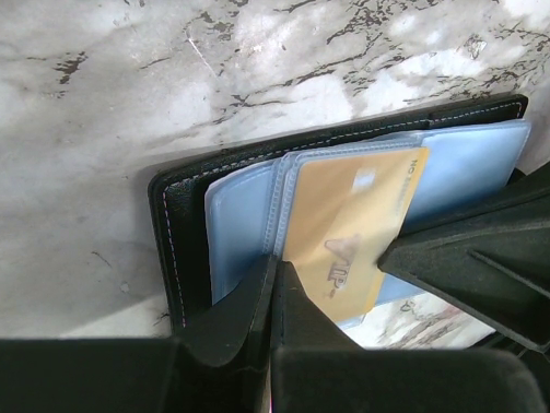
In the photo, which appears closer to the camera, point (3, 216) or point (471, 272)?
point (3, 216)

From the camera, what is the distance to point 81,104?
9.6 cm

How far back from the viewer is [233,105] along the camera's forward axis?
11.5cm

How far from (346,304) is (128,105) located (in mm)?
124

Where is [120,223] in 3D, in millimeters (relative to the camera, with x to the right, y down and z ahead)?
(-42, 5, 118)

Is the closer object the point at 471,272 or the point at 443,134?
the point at 443,134

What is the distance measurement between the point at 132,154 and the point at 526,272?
158mm

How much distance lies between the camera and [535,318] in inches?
6.98

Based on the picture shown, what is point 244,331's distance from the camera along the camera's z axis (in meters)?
0.083

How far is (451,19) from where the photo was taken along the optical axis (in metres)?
0.137

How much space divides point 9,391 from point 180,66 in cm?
8.5

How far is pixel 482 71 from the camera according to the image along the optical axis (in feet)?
0.527

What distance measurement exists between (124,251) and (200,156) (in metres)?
0.035

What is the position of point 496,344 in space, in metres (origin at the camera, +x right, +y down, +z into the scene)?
(0.217, 0.135, 0.404)

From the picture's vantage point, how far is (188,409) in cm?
4.5

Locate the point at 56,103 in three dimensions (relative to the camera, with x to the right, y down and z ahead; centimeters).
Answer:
(-4.7, -2.2, 9.3)

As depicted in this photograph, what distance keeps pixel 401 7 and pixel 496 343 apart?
0.383 m

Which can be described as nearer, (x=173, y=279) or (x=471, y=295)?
(x=173, y=279)

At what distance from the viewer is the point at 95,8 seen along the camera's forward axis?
87 mm

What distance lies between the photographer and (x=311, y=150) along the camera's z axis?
5.20 inches

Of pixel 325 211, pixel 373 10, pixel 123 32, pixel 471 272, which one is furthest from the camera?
pixel 471 272

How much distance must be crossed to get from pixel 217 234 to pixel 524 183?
13.5cm

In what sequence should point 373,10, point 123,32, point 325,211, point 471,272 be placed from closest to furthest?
point 123,32 < point 373,10 < point 325,211 < point 471,272
